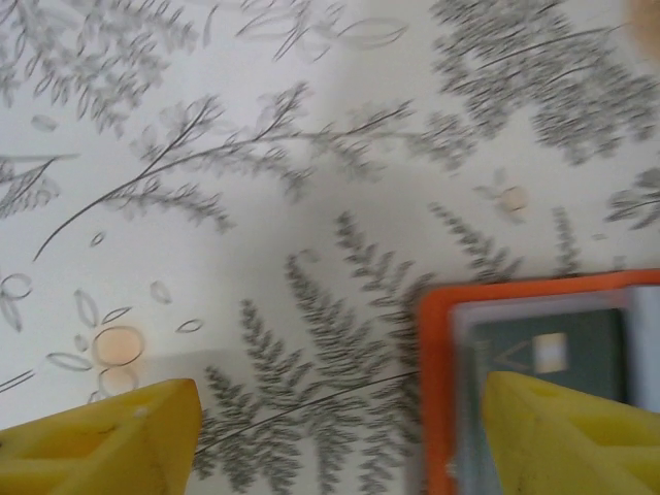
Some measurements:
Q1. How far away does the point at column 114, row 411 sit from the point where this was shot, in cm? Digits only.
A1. 7.4

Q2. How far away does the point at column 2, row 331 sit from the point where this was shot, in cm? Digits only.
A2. 10.5

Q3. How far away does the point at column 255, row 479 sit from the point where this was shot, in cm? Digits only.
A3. 11.5

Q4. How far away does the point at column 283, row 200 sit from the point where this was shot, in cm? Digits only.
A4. 11.7

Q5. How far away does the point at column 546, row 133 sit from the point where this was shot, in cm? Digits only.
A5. 13.1

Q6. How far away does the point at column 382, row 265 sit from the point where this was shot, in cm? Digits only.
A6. 12.2

